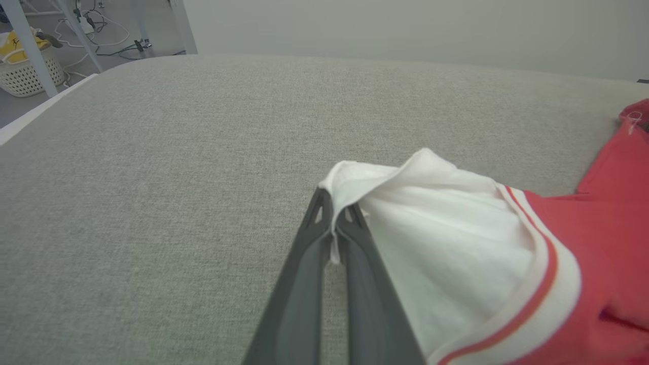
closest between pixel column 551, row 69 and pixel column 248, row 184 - pixel column 248, row 184
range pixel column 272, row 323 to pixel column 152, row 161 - 18.8 centimetres
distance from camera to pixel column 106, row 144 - 20.5 centimetres
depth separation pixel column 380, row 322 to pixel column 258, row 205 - 10.9 centimetres
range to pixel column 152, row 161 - 19.1 centimetres
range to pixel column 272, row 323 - 5.4 centimetres
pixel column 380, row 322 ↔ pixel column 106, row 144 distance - 25.4 centimetres
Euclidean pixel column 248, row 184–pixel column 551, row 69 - 75.9 centimetres
